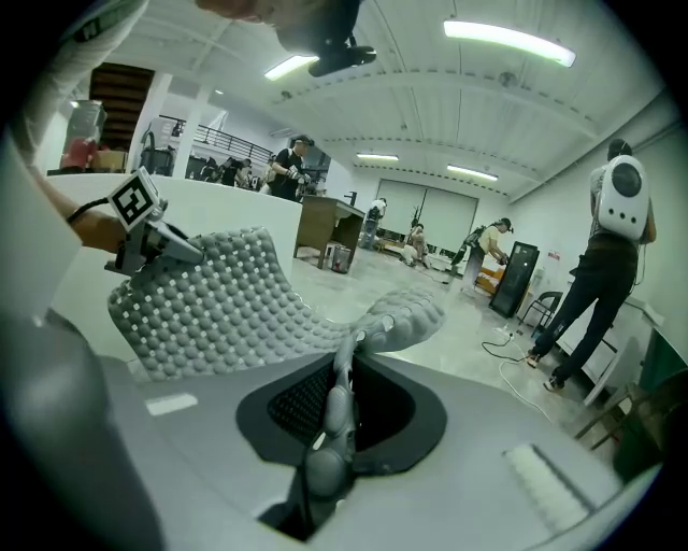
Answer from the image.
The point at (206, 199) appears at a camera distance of 0.376 m.
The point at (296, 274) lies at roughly 1.084 m from the camera.
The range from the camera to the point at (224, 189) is 0.410 m.
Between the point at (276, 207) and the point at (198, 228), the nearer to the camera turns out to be the point at (198, 228).
